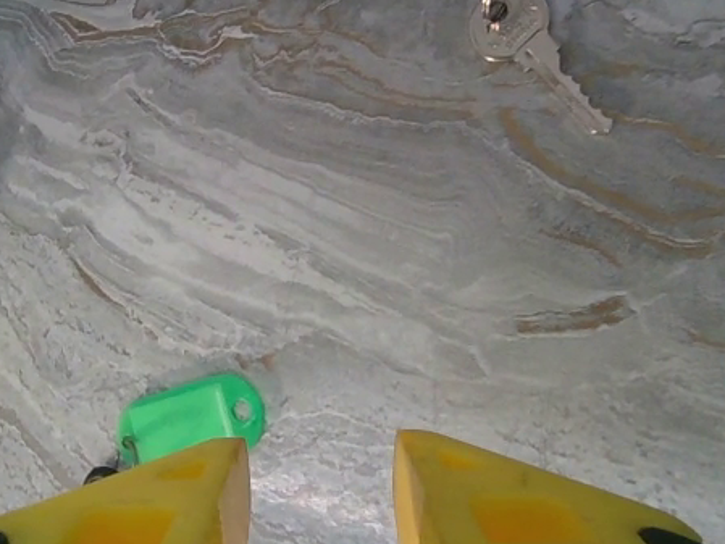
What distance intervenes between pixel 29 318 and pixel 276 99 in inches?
4.30

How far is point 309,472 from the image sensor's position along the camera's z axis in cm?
16.6

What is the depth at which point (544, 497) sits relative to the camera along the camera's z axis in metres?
0.074

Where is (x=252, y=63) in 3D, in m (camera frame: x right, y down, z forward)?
(-0.030, -0.057, 0.168)

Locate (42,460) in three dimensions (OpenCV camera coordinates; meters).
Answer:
(-0.101, 0.060, 0.196)

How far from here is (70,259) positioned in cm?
19.1

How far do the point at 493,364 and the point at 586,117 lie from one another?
0.059 meters

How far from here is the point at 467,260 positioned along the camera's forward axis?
0.151 m

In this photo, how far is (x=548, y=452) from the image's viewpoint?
146mm

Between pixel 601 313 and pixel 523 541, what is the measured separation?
76mm

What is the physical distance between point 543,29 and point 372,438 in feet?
0.344

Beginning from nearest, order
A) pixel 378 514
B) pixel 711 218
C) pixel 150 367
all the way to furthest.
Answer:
pixel 711 218 → pixel 378 514 → pixel 150 367

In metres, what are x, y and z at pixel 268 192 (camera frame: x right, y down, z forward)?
(-0.025, -0.021, 0.168)

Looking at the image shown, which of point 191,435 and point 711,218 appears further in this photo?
point 191,435

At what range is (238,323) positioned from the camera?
0.564ft

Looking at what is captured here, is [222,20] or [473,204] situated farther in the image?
[222,20]

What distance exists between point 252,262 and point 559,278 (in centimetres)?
7.8

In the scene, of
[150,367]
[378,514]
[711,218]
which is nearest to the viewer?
[711,218]

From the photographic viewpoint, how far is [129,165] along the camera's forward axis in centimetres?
18.3

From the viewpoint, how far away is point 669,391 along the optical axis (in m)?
0.138

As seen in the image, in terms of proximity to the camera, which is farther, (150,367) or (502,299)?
(150,367)

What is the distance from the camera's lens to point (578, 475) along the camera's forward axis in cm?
14.4

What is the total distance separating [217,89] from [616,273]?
0.371 ft
